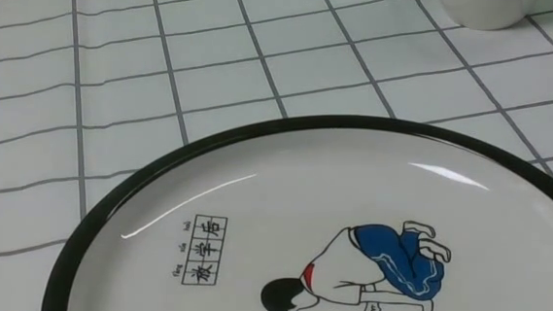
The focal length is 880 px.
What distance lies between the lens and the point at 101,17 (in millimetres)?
501

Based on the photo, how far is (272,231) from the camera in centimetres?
33.2

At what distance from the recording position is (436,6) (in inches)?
19.22

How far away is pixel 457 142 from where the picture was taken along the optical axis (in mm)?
345

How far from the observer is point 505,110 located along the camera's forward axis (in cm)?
40.2

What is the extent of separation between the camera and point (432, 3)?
490 millimetres

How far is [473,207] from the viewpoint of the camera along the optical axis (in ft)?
1.087

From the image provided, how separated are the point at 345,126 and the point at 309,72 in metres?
0.086

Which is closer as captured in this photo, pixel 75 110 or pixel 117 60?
pixel 75 110

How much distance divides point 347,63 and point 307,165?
0.103 metres

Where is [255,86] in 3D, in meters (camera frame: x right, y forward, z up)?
(-0.011, 0.429, 0.034)

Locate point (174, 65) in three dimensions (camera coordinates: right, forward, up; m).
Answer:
(-0.053, 0.451, 0.046)

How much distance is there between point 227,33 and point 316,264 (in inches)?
7.70

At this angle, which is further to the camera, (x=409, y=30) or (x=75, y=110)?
(x=409, y=30)

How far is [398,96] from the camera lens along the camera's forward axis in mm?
416

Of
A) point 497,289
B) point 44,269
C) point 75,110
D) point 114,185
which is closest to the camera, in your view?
point 497,289

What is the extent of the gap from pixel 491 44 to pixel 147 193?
0.685ft

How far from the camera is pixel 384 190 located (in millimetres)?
347

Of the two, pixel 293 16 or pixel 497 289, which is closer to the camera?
pixel 497 289

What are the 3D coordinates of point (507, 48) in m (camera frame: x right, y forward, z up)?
(0.117, 0.447, 0.054)

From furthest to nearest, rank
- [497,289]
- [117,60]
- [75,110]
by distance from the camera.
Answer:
[117,60] > [75,110] > [497,289]

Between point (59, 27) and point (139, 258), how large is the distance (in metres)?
0.214

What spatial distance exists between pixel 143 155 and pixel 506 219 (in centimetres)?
15.9
